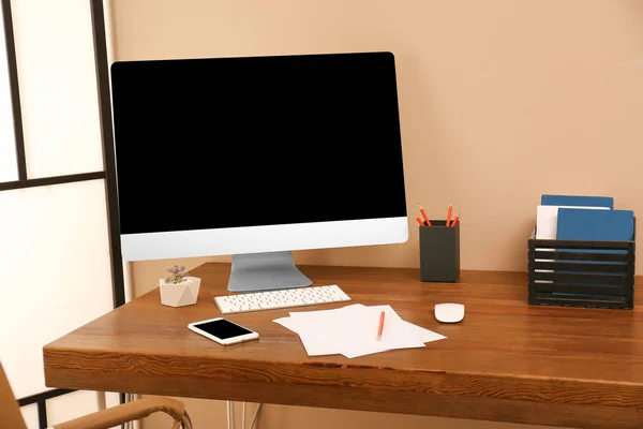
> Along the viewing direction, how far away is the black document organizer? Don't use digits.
two hundred twenty-two centimetres
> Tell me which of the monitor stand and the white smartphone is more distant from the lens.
the monitor stand
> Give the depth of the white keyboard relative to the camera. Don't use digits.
two hundred twenty-nine centimetres
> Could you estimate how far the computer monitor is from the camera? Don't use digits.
two hundred forty centimetres
